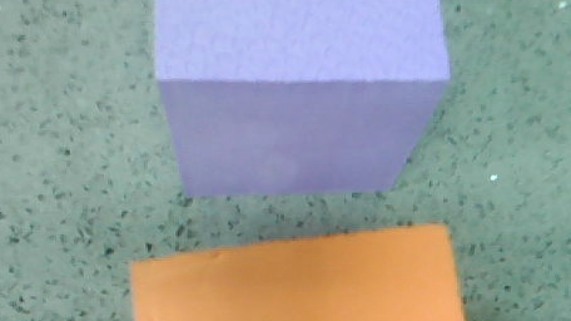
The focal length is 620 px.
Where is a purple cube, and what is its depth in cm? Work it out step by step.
Location: (302, 73)
Edges: (157, 79), (447, 79)
Apparent span = 447 - 157 = 290 px
True span ≈ 5.6 cm
Distance from the camera = focal length × true span / apparent span = 620 × 5.6 / 290 = 12.0 cm
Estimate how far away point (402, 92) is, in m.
0.126
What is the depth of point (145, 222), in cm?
16.9
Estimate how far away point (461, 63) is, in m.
0.199
